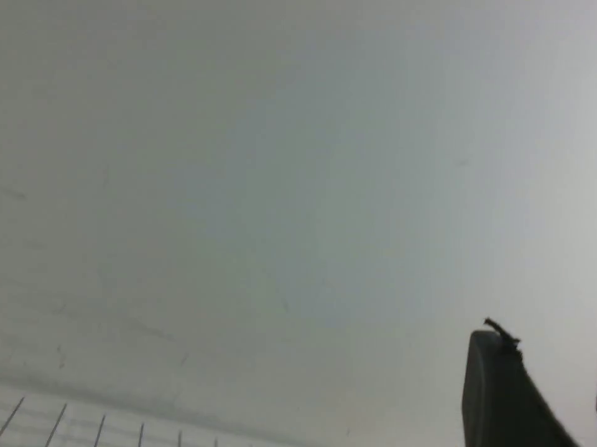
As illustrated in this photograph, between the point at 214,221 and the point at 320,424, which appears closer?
the point at 214,221

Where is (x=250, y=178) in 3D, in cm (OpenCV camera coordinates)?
(-5.6, -5.2, 65.7)

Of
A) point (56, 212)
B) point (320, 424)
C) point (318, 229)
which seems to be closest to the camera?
point (56, 212)

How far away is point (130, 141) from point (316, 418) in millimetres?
436

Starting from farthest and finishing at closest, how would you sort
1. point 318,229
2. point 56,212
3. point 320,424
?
point 320,424 > point 318,229 > point 56,212

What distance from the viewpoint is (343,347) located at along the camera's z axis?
0.744 metres

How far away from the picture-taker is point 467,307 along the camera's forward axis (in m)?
0.756

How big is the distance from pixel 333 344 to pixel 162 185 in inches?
11.78

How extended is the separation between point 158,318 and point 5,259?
0.177 m

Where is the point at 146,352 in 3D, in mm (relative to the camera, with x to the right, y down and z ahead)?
(-185, 158, 702)

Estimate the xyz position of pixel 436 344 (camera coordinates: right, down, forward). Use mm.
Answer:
(192, 168, 767)

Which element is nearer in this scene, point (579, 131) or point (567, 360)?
point (579, 131)

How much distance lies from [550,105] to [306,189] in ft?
1.059

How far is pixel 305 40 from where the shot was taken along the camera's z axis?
61.9cm

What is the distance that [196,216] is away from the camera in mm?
661

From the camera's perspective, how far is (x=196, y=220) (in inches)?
26.06

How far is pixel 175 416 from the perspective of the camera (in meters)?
0.733

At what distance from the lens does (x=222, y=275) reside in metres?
0.687

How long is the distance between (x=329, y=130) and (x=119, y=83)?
23.0 cm

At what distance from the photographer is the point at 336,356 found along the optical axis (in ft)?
2.451

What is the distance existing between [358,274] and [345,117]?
0.659 feet

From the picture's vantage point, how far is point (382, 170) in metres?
0.678
